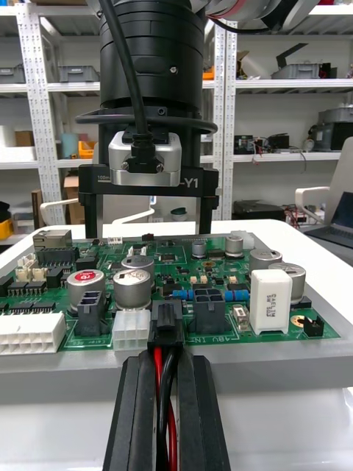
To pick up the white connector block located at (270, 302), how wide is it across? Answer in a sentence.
I'd put it at 1.6 cm.
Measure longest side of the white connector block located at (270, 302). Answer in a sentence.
I'd say 2.5 cm.
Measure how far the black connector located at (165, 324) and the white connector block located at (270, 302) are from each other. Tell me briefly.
Close to 4.5 cm.
